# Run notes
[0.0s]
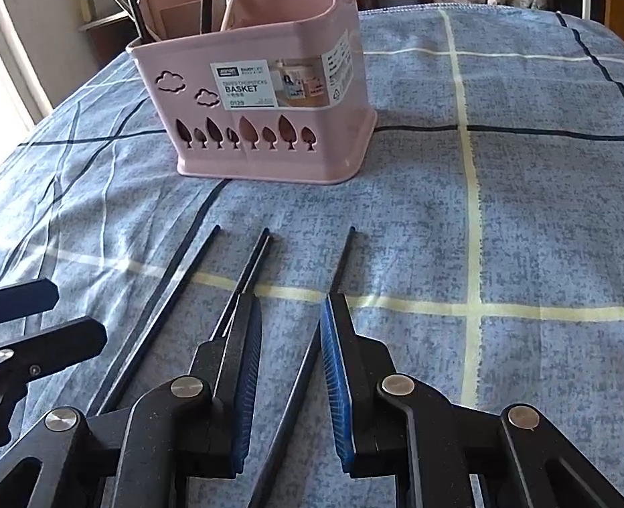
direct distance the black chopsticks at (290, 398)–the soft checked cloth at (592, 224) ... 18.1 centimeters
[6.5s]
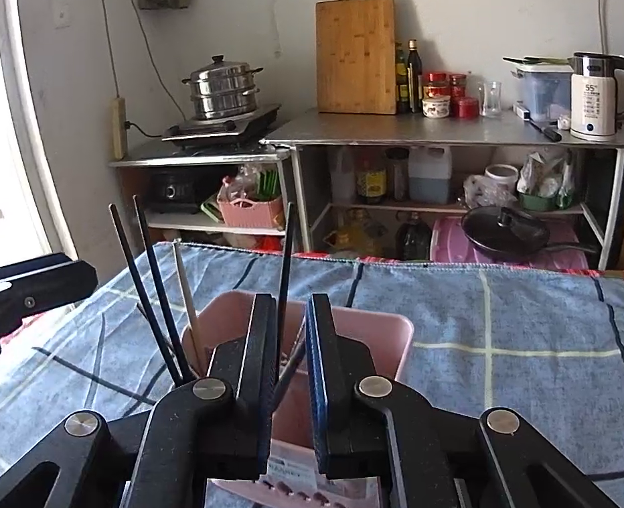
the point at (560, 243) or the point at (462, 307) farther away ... the point at (560, 243)
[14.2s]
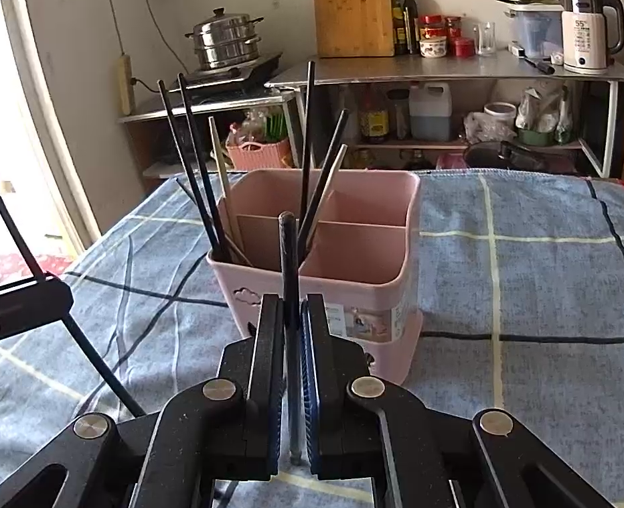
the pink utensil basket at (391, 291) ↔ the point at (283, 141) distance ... 114.6 centimeters
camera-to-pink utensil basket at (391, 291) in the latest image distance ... 25.1 centimeters
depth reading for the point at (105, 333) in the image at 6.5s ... 48.2 centimeters
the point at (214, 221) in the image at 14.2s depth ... 30.4 centimeters
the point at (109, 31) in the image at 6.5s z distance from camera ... 125.0 centimeters
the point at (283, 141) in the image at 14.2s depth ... 131.8 centimeters
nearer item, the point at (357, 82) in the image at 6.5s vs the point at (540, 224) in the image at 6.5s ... the point at (540, 224) in the image at 6.5s
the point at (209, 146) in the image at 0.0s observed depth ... 28.2 centimeters
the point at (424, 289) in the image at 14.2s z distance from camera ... 38.7 centimeters
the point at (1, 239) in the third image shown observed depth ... 226.8 centimeters
